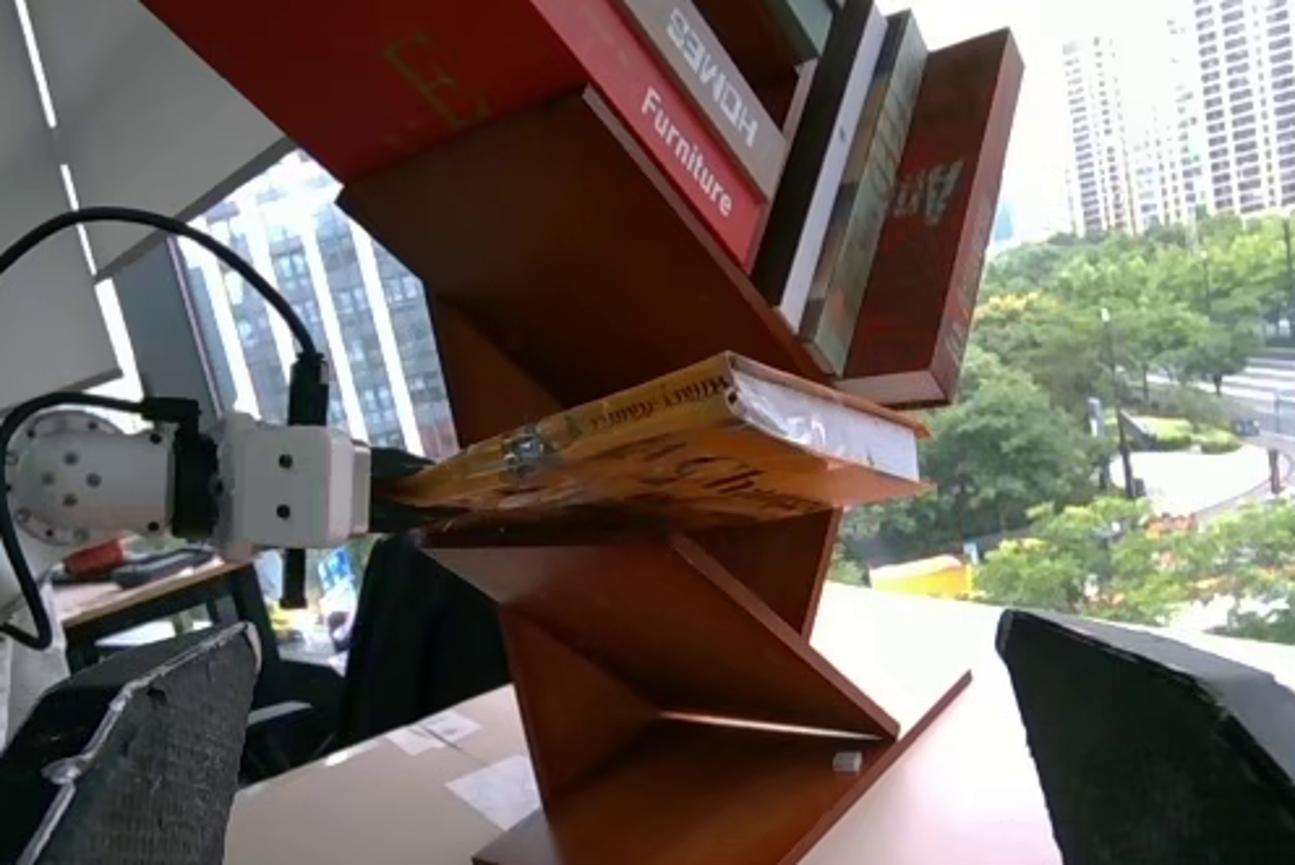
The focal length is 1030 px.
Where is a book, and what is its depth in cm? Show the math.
Position in the image: (933, 249)
Edge pixels: (891, 202), (989, 229)
Span in the image = √((989 − 891)² + (229 − 202)²) = 102 px
Physical span ≈ 4.5 cm
Distance from the camera = focal length × physical span ÷ span in the image = 1030 × 4.5 ÷ 102 = 45.4 cm
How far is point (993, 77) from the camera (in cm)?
47.6
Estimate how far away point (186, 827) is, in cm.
8.2
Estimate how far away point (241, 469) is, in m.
0.394
